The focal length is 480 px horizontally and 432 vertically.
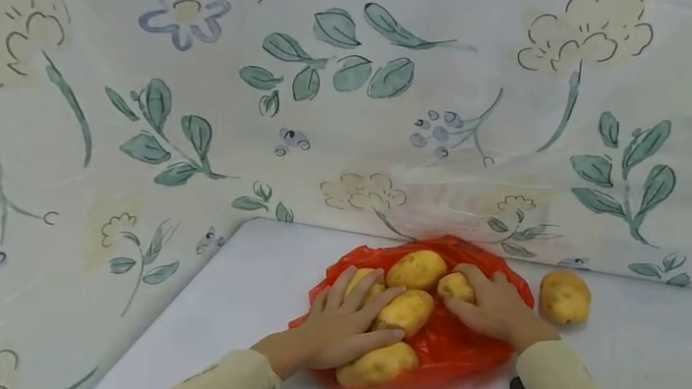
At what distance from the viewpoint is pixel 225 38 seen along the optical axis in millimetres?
594

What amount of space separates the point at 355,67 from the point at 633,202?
397 millimetres

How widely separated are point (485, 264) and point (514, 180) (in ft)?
0.505

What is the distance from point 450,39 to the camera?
506 mm

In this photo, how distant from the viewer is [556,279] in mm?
604

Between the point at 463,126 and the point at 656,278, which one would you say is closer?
the point at 463,126

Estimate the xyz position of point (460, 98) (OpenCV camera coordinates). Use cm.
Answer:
(13.5, -12.7, 55.2)

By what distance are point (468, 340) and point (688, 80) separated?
1.377 feet

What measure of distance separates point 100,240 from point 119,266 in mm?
52

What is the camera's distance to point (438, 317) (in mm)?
614

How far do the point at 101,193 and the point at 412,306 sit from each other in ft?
1.220

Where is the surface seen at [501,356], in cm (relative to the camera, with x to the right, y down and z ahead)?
(18.7, 21.8, 55.3)

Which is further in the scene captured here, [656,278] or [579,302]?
[656,278]

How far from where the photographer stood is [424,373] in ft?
1.748

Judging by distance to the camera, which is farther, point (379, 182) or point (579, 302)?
point (379, 182)

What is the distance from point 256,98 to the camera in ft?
2.134

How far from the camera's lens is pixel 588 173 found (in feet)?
1.789

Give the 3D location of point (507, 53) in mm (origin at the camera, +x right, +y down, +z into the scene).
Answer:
(175, -172, 498)

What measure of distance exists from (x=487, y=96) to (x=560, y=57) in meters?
0.095

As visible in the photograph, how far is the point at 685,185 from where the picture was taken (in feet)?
1.695

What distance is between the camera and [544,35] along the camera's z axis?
474mm
